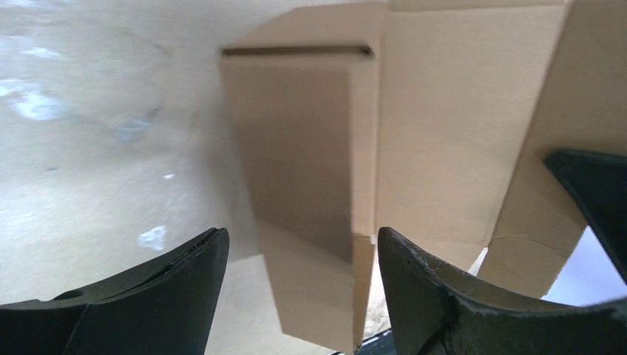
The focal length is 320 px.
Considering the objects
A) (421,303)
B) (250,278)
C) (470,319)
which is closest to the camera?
(470,319)

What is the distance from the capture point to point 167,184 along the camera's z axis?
0.629ft

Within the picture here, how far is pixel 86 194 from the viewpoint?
0.170 meters

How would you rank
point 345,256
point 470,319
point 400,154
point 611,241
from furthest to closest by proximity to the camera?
point 400,154, point 611,241, point 345,256, point 470,319

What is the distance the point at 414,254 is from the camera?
105mm

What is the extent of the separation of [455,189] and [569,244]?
2.93 inches

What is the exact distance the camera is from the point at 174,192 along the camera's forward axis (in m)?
0.196

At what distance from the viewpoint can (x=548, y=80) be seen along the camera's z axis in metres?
0.168

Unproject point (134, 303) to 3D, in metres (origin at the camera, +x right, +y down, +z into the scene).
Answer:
(-0.042, 0.028, 0.072)

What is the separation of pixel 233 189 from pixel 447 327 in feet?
0.568

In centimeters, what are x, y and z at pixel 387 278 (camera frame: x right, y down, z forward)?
(2.8, 4.0, 13.0)

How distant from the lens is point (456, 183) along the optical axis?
0.727ft

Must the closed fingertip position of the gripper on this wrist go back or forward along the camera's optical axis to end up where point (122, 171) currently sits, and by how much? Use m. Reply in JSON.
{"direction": "forward", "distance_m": 0.027}

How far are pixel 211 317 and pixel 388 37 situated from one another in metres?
0.171

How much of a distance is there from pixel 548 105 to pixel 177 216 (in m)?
0.229

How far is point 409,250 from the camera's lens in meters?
0.109

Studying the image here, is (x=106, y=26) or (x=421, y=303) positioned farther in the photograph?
(x=106, y=26)

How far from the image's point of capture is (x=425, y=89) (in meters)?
0.194

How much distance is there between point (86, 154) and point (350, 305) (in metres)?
0.156

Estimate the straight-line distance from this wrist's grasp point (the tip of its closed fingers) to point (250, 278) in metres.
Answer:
0.128

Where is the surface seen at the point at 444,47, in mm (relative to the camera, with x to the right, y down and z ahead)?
(71, -75, 178)

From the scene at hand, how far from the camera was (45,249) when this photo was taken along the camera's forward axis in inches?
6.59

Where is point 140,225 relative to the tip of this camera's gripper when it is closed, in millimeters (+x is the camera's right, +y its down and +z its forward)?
(-100, 2, 43)

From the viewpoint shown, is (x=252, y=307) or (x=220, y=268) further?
(x=252, y=307)

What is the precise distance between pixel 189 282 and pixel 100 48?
12.5 cm

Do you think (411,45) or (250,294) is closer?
(411,45)

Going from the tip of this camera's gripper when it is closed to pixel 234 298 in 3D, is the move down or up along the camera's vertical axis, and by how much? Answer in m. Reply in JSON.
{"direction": "down", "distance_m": 0.069}
